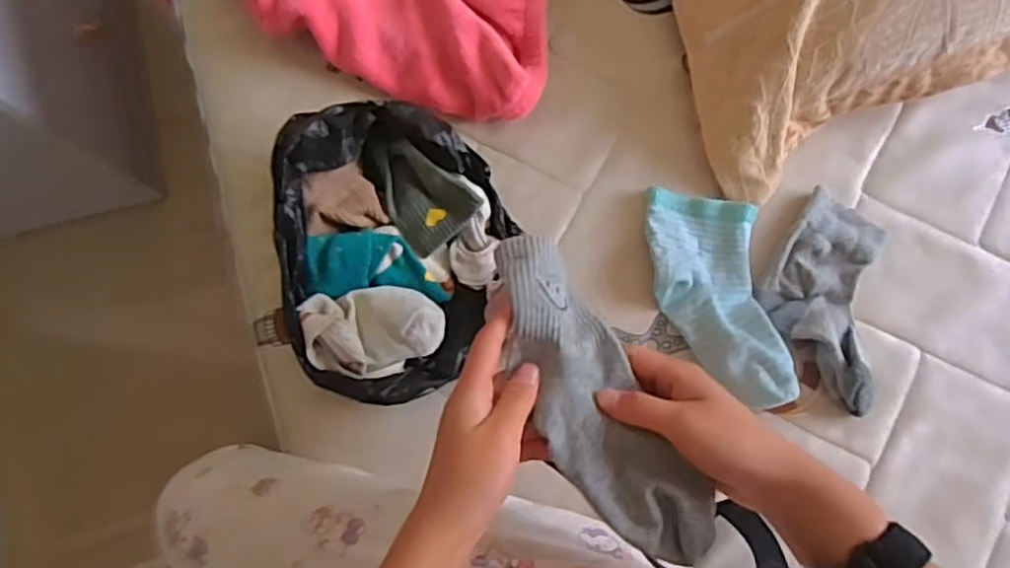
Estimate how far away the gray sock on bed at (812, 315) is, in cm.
55.6
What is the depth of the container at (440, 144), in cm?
52.9
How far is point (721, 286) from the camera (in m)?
0.532
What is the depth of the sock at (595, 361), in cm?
41.0
